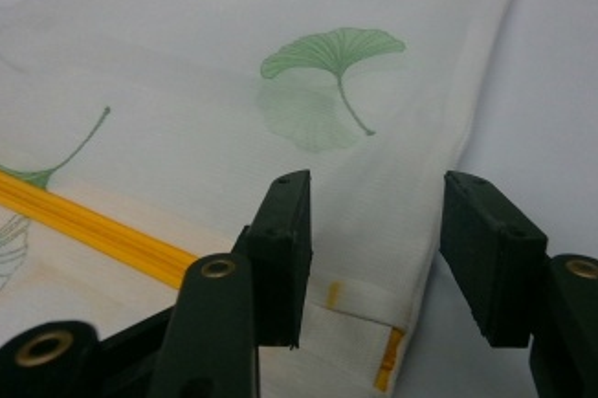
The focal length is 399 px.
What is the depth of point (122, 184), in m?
0.137
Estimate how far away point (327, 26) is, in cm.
17.1
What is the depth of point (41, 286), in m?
0.120
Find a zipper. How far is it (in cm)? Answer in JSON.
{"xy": [68, 221], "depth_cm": 13.1}
